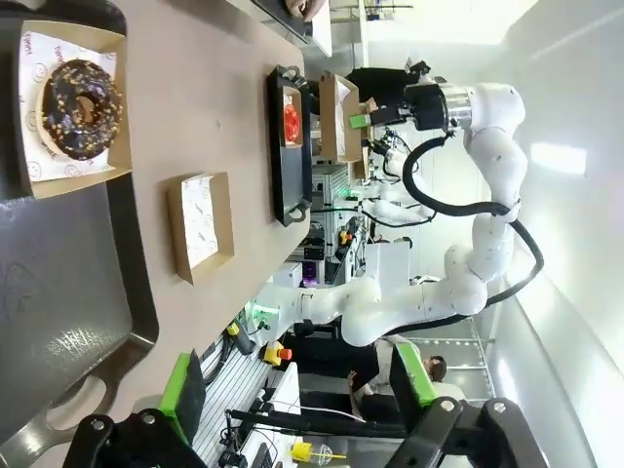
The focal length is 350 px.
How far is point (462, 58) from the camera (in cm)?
366.2
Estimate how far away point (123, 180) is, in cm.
32.9
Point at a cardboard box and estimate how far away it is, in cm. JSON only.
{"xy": [102, 41], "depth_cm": 26.4}
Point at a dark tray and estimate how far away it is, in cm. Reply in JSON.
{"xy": [291, 163], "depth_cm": 92.8}
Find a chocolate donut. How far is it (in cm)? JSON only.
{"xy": [79, 116], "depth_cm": 24.2}
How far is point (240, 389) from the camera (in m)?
1.000
